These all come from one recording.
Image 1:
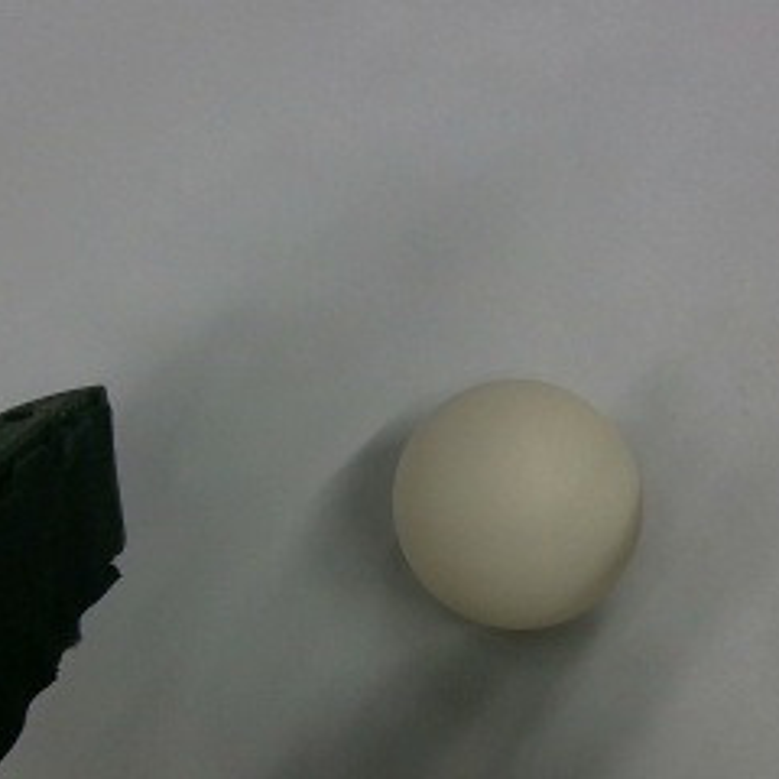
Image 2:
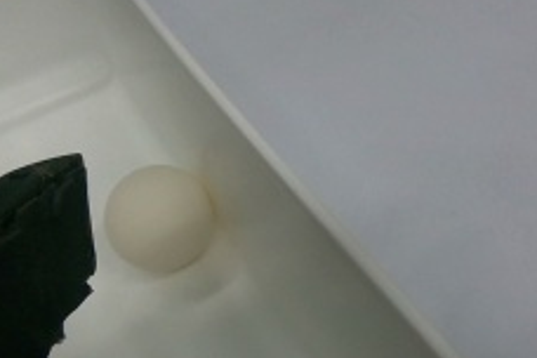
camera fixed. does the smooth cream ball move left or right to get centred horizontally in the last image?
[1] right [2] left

1

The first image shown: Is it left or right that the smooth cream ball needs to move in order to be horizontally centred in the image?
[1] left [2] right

1

